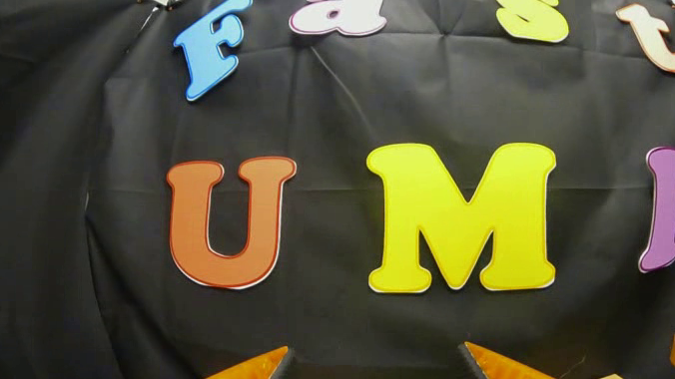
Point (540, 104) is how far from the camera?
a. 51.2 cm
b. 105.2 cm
a.
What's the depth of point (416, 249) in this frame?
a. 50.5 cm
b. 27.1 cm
a.
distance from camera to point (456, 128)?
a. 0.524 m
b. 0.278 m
a.
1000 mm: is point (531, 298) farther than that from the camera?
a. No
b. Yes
a.
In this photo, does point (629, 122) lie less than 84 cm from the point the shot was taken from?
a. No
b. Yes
b.
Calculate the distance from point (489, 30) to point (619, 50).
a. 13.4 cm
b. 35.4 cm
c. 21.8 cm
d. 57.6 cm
b.
